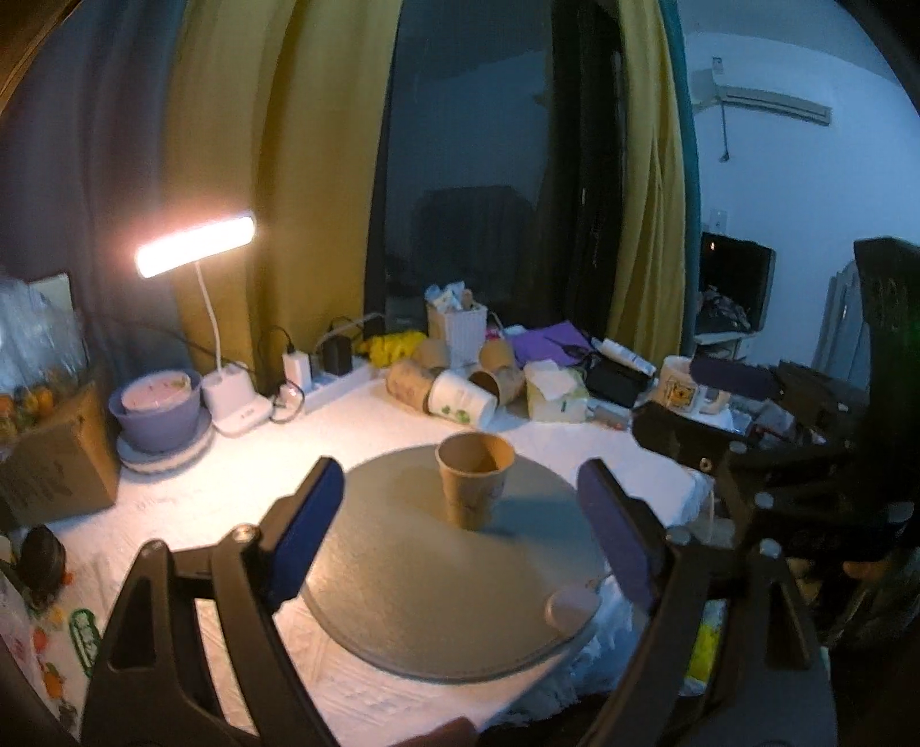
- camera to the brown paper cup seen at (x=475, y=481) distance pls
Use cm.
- 29.6 centimeters
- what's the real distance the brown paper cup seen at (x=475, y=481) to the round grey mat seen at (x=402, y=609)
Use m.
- 0.132 meters
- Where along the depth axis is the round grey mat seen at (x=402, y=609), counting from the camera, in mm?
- 246 millimeters
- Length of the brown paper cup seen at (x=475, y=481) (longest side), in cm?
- 9.4 centimeters
